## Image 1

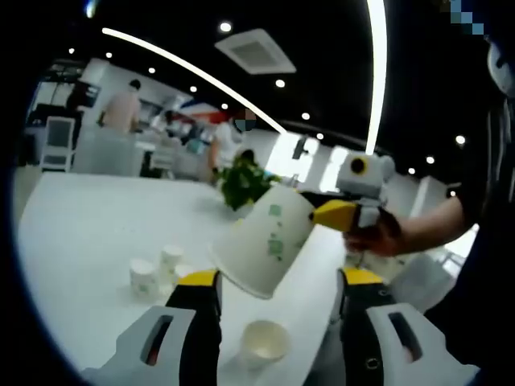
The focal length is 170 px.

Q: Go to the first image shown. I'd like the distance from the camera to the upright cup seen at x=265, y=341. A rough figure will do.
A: The upright cup seen at x=265, y=341 sits about 7in away.
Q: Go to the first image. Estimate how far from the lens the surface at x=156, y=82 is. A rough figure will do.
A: 120in.
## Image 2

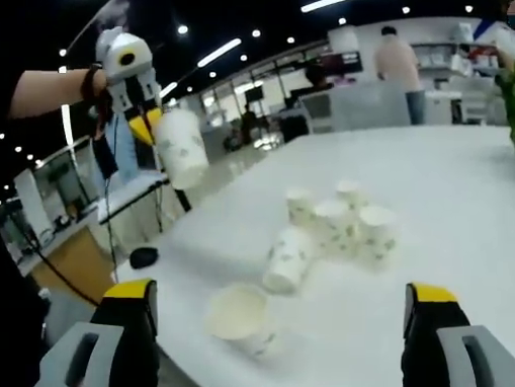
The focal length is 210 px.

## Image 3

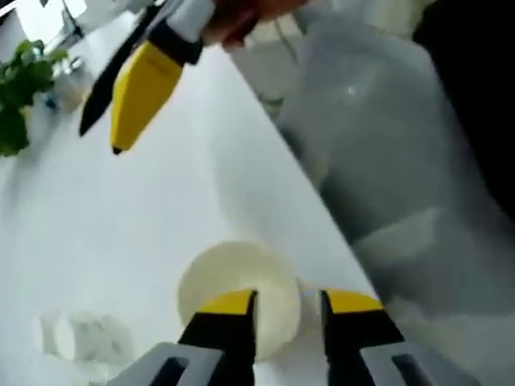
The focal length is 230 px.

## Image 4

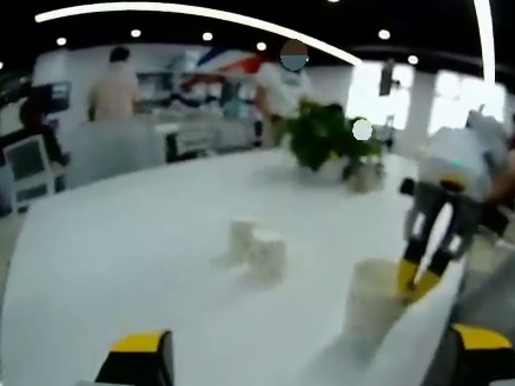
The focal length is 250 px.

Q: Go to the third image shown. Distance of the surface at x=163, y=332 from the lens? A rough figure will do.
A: Its depth is about 8in.
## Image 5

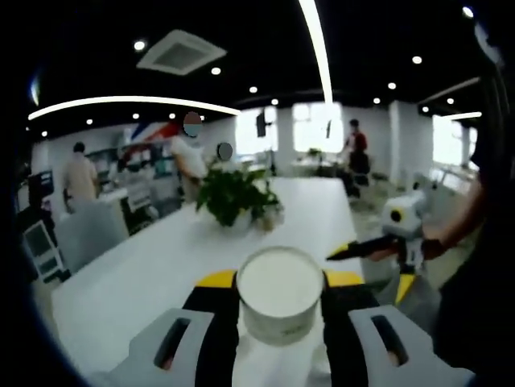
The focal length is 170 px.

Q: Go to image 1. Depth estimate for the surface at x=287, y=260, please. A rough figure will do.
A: It's roughly 5in from the lens.
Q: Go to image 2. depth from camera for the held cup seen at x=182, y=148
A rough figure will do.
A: Estimated at 9in.
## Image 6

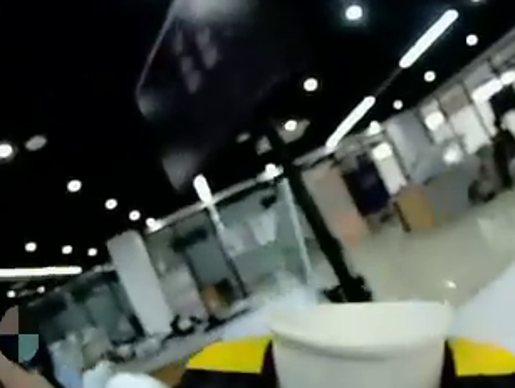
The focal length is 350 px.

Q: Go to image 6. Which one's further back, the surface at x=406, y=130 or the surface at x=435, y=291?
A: The surface at x=406, y=130 is further.
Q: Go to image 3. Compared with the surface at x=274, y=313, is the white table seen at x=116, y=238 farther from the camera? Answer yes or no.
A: yes
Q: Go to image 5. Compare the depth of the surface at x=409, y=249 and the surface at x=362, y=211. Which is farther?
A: Looks like the surface at x=362, y=211.
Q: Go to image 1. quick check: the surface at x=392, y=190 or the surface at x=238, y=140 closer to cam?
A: Closer: the surface at x=238, y=140
